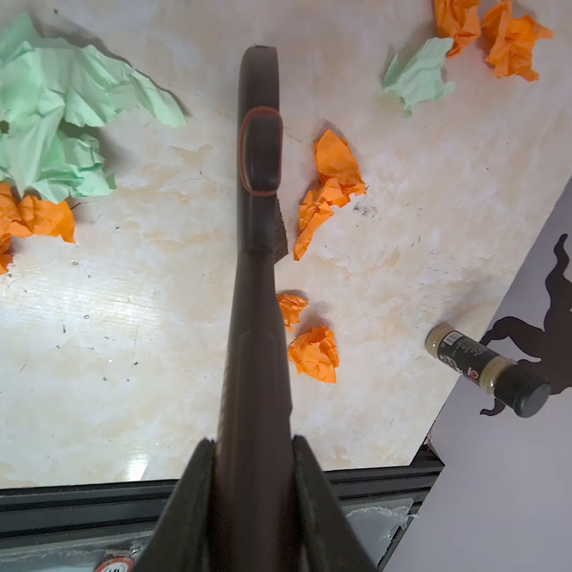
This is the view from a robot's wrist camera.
In the real world, how wide is the small bottle at <520, 388>?
Answer: 3.6 centimetres
How far is the small bottle at <520, 388> from me, looking through this camera?
Answer: 29.2 centimetres
